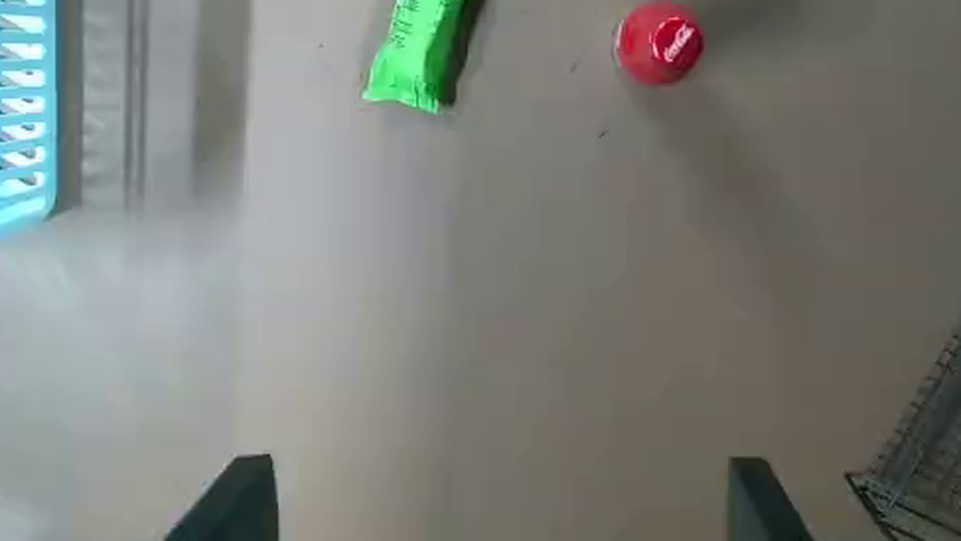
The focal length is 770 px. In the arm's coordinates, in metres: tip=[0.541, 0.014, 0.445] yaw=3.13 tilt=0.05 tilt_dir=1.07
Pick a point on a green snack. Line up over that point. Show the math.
Green snack: pixel (423, 20)
Spot straight below the gripper: (553, 175)
Error right in the picture ~ -0.089 m
Error up in the picture ~ 0.115 m
Picture right, in the arm's axes = (cos(yaw), sin(yaw)) = (cos(3.13), sin(3.13)) = (-1.000, 0.012)
Picture up, in the arm's axes = (-sin(yaw), cos(yaw)) = (-0.012, -1.000)
Move = error right * picture right + error up * picture up = -0.089 * (-1.000, 0.012) + 0.115 * (-0.012, -1.000) = (0.088, -0.116) m
Target = tip + move = (0.541, 0.014) + (0.088, -0.116) = (0.629, -0.102) m
Distance to move = sqrt(0.088**2 + (-0.116)**2) = 0.146 m
Already lined up (within 0.02 m)? 0.146 >= 0.02, so no
